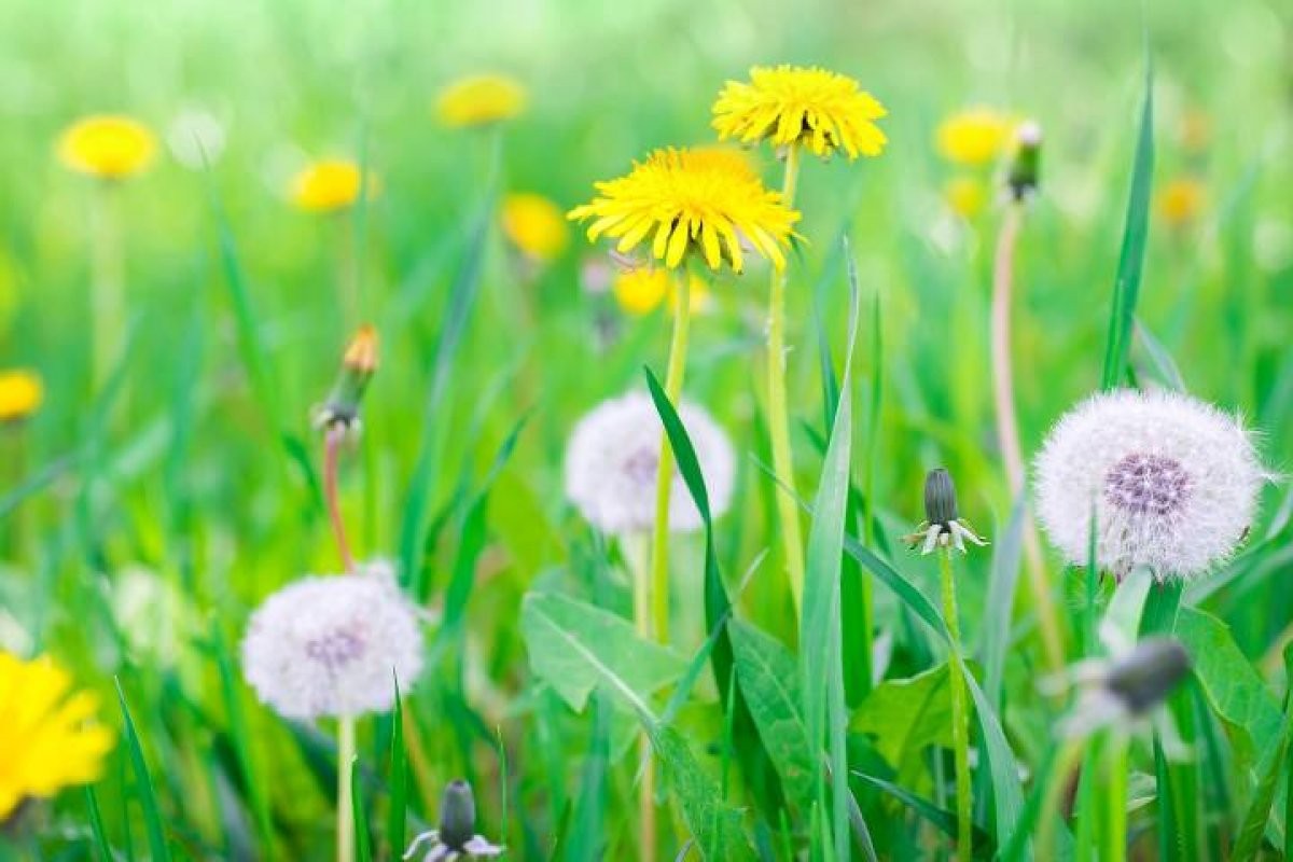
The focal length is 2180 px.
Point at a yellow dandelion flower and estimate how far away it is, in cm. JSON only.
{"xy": [692, 208], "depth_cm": 41.4}
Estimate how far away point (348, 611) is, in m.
0.469
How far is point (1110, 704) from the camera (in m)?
0.314
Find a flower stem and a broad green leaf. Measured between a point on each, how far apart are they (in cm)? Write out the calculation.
Flower stem: pixel (780, 408), depth ≈ 43.6 cm
Broad green leaf: pixel (594, 653), depth ≈ 46.1 cm
Offset in the image plane ≈ 6.4 cm
Depth offset = 46.1 - 43.6 = 2.5 cm
Distance = sqrt(offset in the image plane^2 + depth offset^2) = sqrt(6.4^2 + 2.5^2) = 6.9 cm
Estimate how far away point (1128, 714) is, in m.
0.313
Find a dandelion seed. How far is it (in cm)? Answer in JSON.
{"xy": [1149, 482], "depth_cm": 40.9}
